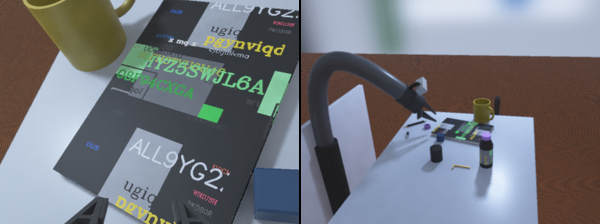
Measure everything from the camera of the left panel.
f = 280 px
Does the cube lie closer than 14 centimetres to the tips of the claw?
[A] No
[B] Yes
[B] Yes
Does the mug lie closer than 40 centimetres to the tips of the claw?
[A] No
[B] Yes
[B] Yes
